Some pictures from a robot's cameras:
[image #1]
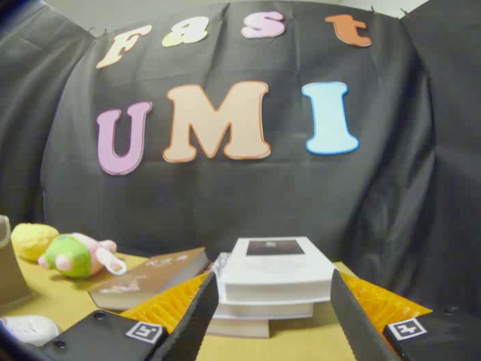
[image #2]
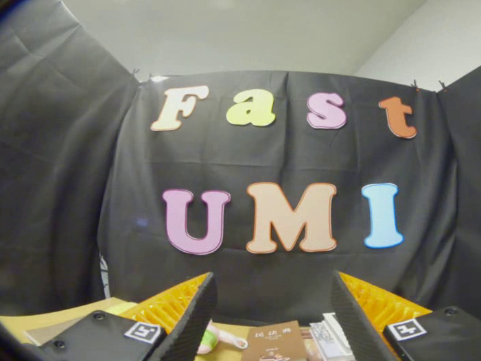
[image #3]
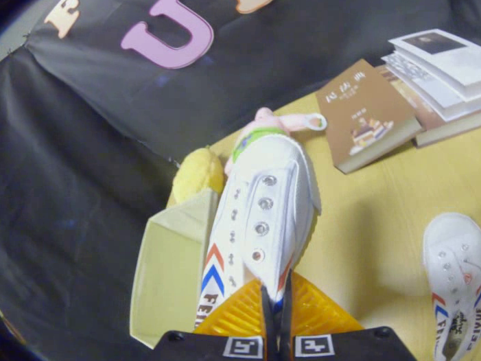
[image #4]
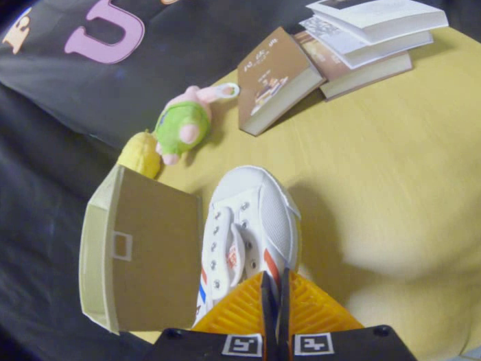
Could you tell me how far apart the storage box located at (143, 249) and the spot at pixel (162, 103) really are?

29.3 inches

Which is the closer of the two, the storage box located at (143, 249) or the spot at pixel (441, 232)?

the spot at pixel (441, 232)

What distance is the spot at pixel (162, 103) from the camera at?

32.8 inches

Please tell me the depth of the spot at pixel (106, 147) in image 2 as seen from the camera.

41.6 inches

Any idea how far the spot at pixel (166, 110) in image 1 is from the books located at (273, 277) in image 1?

31.0 inches

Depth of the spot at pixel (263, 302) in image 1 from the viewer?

10.5 inches

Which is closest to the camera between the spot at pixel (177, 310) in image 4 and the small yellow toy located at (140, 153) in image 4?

the spot at pixel (177, 310) in image 4

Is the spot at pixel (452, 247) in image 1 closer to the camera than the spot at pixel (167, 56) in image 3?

yes

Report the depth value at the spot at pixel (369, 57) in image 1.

27.4 inches

